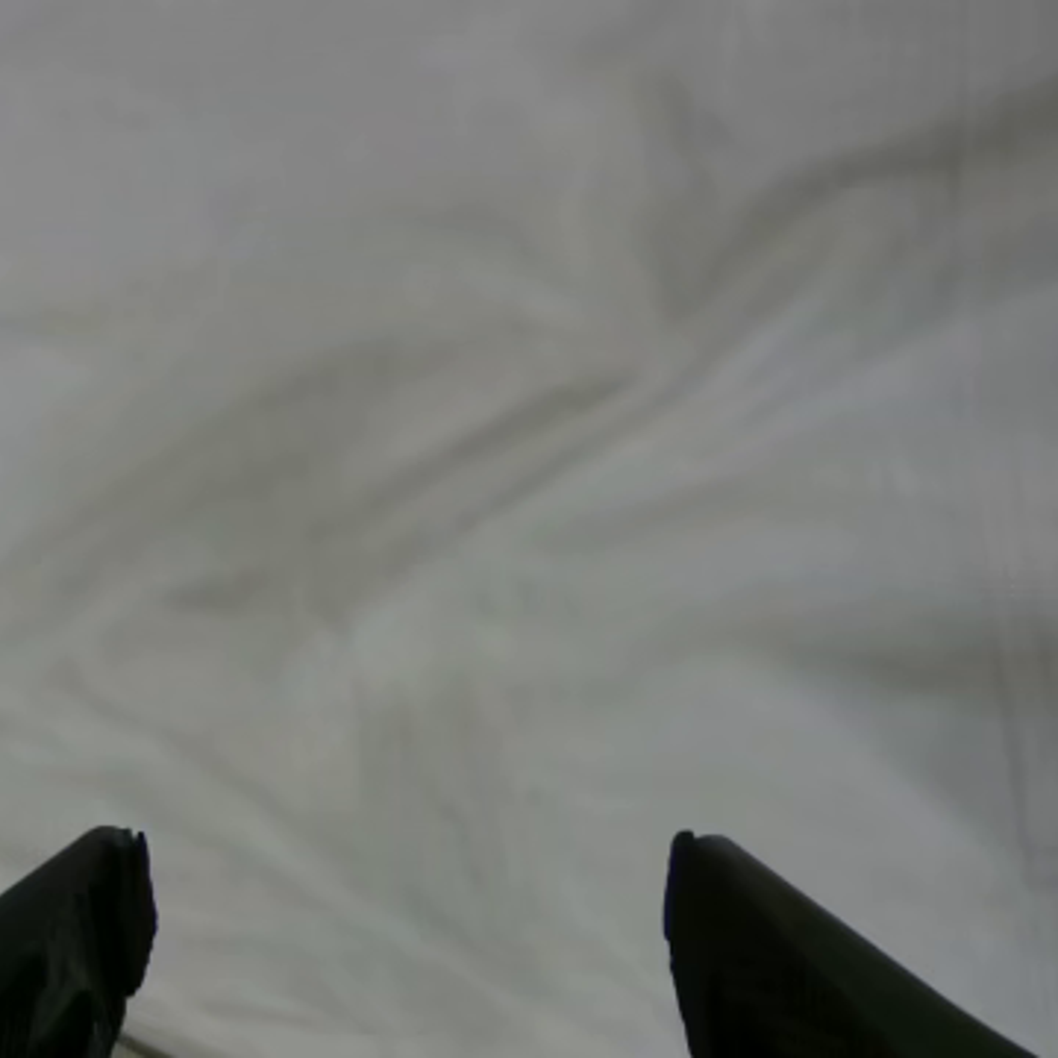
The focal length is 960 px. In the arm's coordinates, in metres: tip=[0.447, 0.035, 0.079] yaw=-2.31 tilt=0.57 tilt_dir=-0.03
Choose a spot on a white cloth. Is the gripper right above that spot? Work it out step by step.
White cloth: at (407, 445)
Spot straight below the gripper: (595, 710)
Gap right in the image ~ -0.039 m
Gap up in the image ~ 0.050 m
Image right, in the arm's axes = (cos(yaw), sin(yaw)) = (cos(-2.31), sin(-2.31)) = (-0.674, -0.739)
Image up, in the arm's axes = (-sin(yaw), cos(yaw)) = (0.739, -0.674)
Move = gap right * image right + gap up * image up = -0.039 * (-0.674, -0.739) + 0.050 * (0.739, -0.674) = (0.063, -0.005) m
New position = tip + move = (0.447, 0.035) + (0.063, -0.005) = (0.510, 0.030) m
Length of the move = sqrt(0.063**2 + (-0.005)**2) = 0.063 m
Lined up (within 0.02 m)? 0.063 >= 0.02, so no
